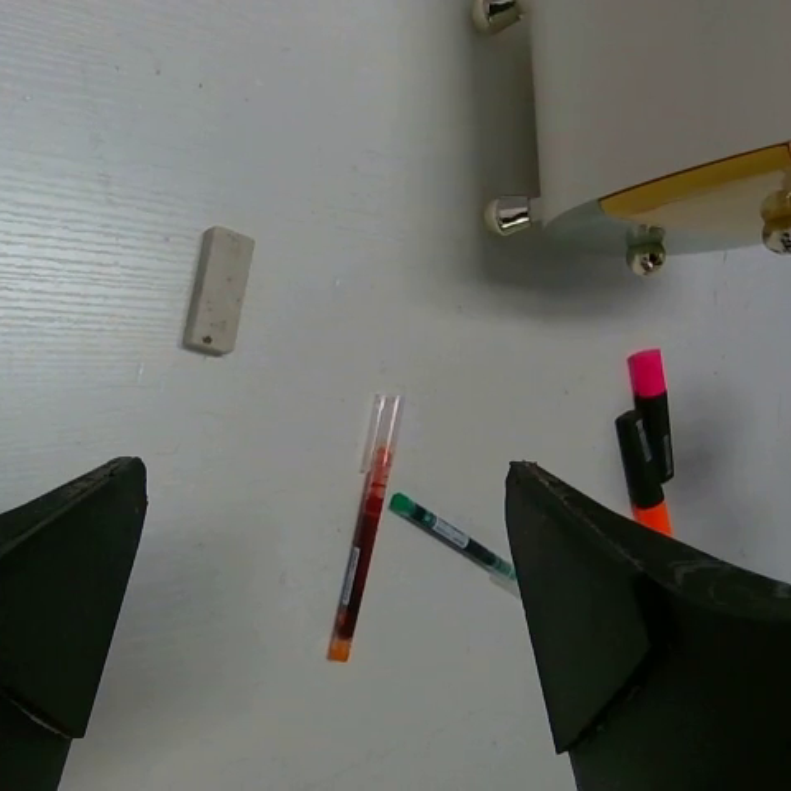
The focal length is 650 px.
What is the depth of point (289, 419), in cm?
31.9
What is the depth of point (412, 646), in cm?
36.5
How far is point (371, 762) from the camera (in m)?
0.348
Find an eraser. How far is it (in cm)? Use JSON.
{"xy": [218, 290], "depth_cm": 28.7}
